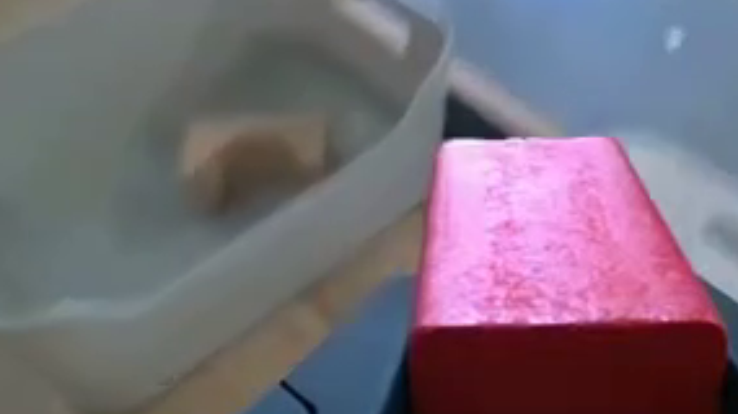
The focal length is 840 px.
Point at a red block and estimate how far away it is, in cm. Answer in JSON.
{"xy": [565, 348], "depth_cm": 7.9}
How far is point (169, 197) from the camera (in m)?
0.383
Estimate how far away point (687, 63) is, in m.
1.810
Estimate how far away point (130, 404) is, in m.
0.316
